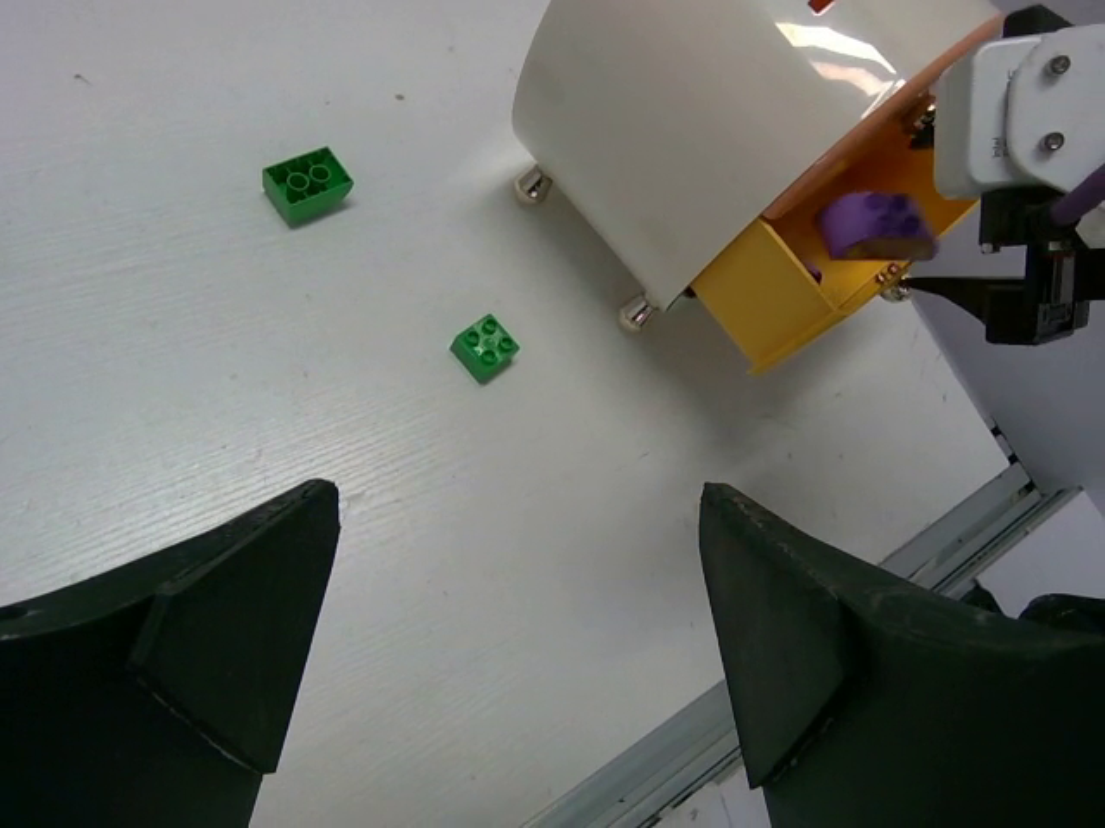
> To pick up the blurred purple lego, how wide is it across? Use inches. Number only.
1.4
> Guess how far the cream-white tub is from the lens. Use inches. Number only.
14.0
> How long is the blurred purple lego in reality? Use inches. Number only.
2.3
